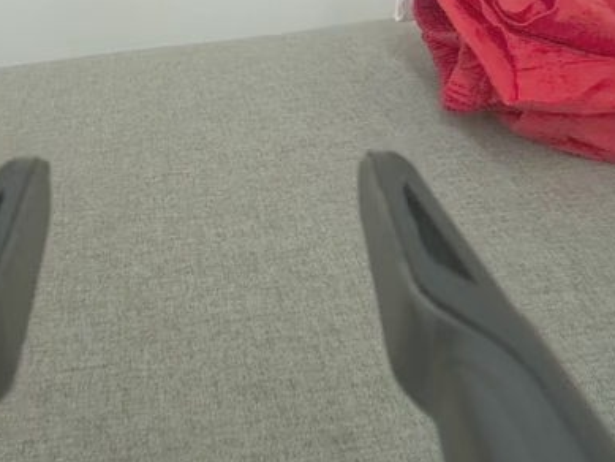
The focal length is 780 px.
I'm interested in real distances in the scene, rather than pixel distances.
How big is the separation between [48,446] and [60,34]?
439 mm

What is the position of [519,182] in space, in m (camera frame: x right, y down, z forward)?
(0.081, -0.020, 0.306)

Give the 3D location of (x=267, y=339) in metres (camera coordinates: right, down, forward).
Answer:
(-0.012, 0.032, 0.238)

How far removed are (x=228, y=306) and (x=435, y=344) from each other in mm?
167

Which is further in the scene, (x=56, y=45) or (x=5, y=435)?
(x=56, y=45)

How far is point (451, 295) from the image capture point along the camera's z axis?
0.088 metres

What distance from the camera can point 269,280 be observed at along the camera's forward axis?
0.846 feet

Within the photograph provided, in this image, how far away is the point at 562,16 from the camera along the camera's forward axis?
0.945ft

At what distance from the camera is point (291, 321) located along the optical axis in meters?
0.243

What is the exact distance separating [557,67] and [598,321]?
10.2 centimetres

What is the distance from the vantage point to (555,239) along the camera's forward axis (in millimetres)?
278

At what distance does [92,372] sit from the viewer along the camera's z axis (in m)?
0.226

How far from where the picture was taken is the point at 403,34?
440mm

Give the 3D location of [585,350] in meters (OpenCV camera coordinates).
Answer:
(0.081, 0.034, 0.239)

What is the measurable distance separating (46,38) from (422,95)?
0.340 metres

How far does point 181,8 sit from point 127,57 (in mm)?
171

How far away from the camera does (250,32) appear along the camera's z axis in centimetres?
60.0

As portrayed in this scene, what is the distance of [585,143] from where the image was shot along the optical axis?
309mm

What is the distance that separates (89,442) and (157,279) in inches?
2.52
